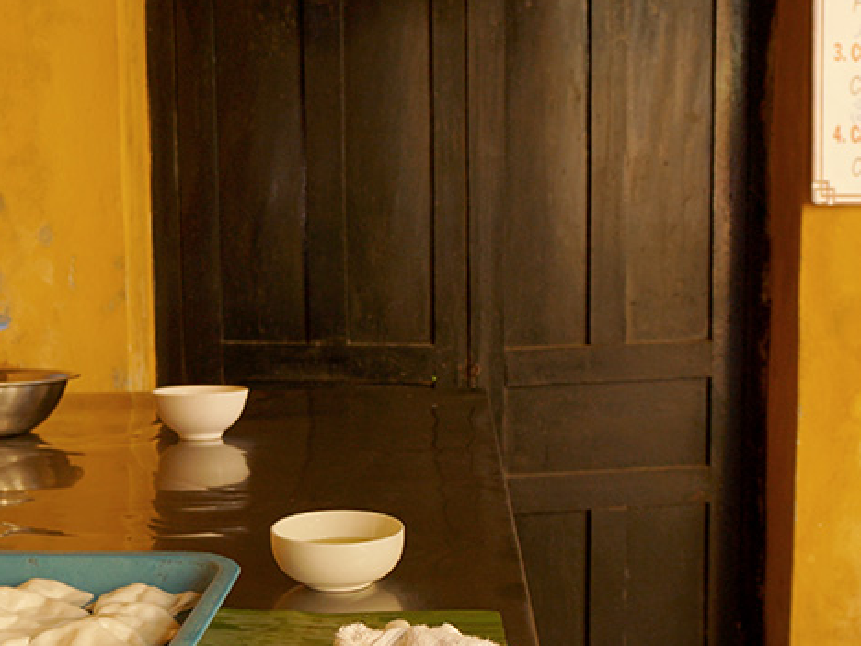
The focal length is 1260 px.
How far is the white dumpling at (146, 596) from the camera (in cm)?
123.0
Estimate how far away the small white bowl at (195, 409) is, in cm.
225.6
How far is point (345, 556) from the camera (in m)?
1.356
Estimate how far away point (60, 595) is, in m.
1.251
